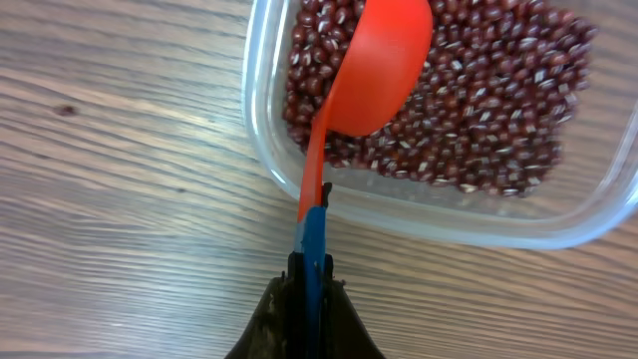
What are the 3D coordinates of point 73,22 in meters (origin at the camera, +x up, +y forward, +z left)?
(0.080, 0.165, 0.125)

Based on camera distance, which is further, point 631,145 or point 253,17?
point 631,145

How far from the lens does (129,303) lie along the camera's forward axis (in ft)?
0.658

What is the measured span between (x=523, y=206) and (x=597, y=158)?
0.053 m

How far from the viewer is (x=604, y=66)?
0.613 feet

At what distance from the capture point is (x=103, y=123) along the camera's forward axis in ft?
0.580

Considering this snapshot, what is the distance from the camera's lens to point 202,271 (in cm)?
19.9

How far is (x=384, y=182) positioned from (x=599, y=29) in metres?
0.149

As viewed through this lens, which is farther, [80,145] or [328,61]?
[80,145]

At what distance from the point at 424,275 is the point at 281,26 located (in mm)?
172

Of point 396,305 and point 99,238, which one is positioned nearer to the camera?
point 99,238

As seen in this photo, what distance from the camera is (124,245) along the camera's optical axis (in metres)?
0.192

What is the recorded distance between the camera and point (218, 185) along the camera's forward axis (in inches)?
7.41

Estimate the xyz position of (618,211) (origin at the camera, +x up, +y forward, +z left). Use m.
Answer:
(-0.022, 0.207, -0.195)

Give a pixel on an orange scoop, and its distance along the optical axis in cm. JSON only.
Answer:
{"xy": [384, 69], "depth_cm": 14.2}

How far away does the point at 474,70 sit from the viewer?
0.154 meters

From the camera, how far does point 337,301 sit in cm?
7.7

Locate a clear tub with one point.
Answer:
(429,216)

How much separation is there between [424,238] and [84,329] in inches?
8.75
